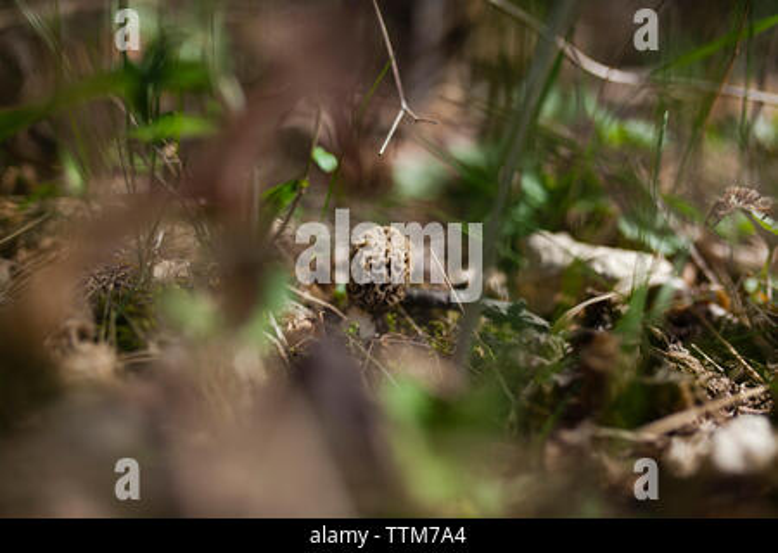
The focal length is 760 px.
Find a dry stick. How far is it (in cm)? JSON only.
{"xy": [697, 413], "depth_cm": 36.5}
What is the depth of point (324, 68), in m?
0.23
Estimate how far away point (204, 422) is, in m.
0.31
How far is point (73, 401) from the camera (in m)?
0.32
